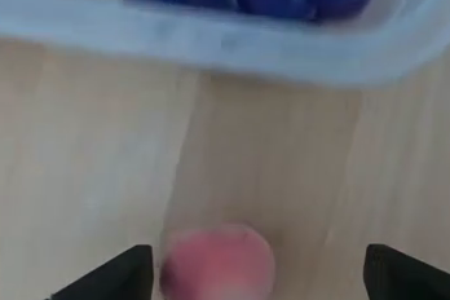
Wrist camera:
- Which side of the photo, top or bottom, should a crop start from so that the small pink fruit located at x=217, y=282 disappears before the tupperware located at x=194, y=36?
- Bottom
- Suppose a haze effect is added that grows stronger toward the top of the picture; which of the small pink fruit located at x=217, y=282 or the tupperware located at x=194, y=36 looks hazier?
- The tupperware
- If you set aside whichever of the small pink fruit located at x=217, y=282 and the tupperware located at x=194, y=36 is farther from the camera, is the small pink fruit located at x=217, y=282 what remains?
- No
